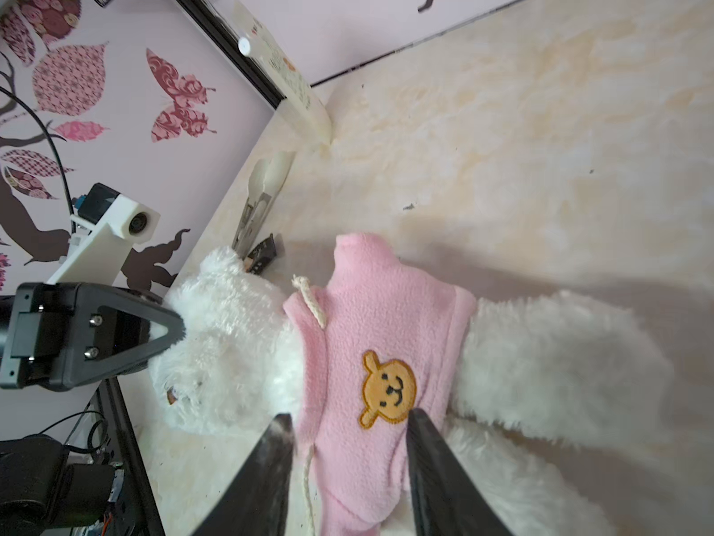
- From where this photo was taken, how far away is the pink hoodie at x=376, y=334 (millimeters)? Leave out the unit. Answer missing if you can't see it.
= 172
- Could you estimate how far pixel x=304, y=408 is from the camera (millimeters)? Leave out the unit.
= 167
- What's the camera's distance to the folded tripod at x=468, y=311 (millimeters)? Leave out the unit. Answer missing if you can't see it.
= missing
